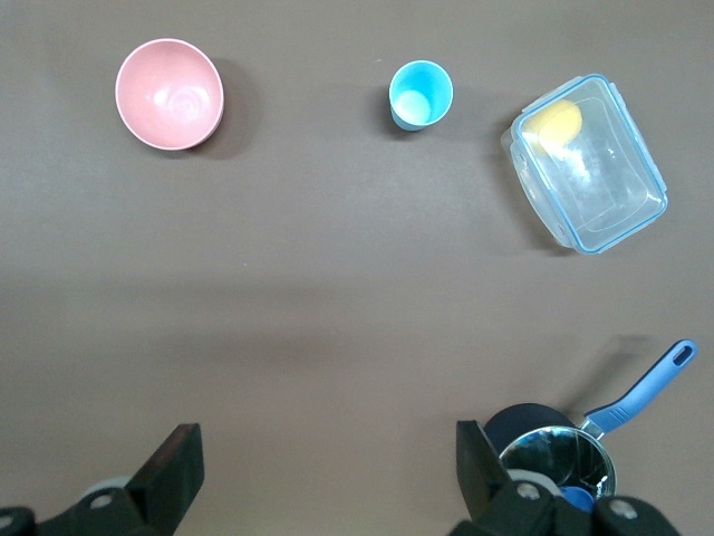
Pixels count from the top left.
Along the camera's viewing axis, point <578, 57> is 58.9cm out.
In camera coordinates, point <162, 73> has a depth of 55.8cm.
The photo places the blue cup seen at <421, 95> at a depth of 58.3cm.
